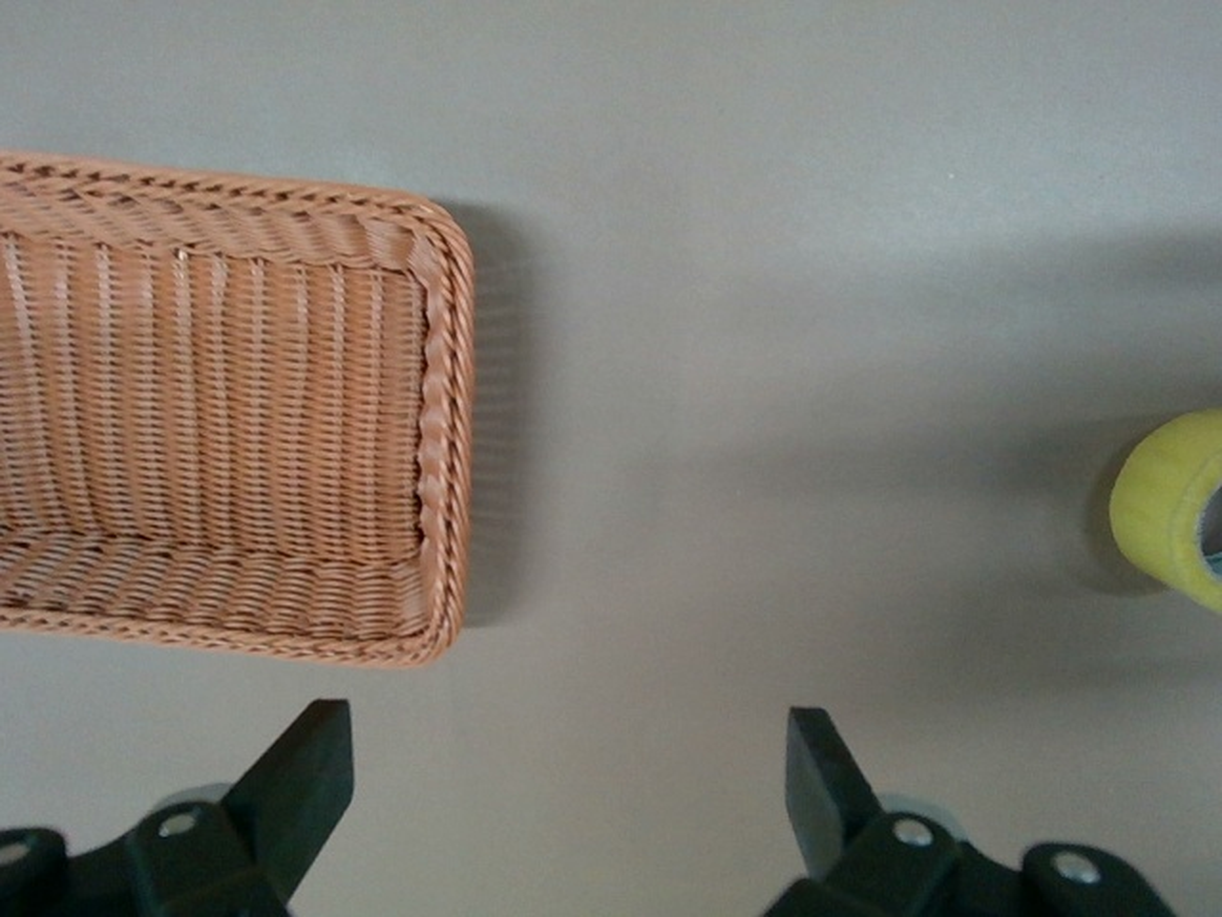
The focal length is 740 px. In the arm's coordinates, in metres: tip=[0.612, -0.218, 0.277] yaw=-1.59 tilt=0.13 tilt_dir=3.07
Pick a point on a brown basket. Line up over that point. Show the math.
Brown basket: at (235, 352)
Where the gripper would land: (601, 471)
Offset right in the image ≈ -0.205 m
Offset up in the image ≈ 0.075 m
Image right, in the arm's axes = (cos(yaw), sin(yaw)) = (cos(-1.59), sin(-1.59)) = (-0.019, -1.000)
Image up, in the arm's axes = (-sin(yaw), cos(yaw)) = (1.000, -0.019)
Move = offset right × image right + offset up × image up = -0.205 × (-0.019, -1.000) + 0.075 × (1.000, -0.019) = (0.079, 0.204) m
Target = tip + move = (0.612, -0.218) + (0.079, 0.204) = (0.691, -0.014) m
Length of the move = √(0.079² + 0.204²) = 0.219 m
Lined up before moving (within 0.02 m)? 0.219 ≥ 0.02, so no
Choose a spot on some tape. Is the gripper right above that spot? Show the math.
Tape: at (1165, 507)
Where the gripper would land: (601, 471)
Offset right in the image ≈ 0.306 m
Offset up in the image ≈ -0.018 m
Image right, in the arm's axes = (cos(yaw), sin(yaw)) = (cos(-1.59), sin(-1.59)) = (-0.019, -1.000)
Image up, in the arm's axes = (-sin(yaw), cos(yaw)) = (1.000, -0.019)
Move = offset right × image right + offset up × image up = 0.306 × (-0.019, -1.000) + (-0.018) × (1.000, -0.019) = (-0.024, -0.306) m
Target = tip + move = (0.612, -0.218) + (-0.024, -0.306) = (0.588, -0.524) m
Length of the move = √((-0.024)² + (-0.306)²) = 0.307 m
Lined up (within 0.02 m)? 0.307 ≥ 0.02, so no
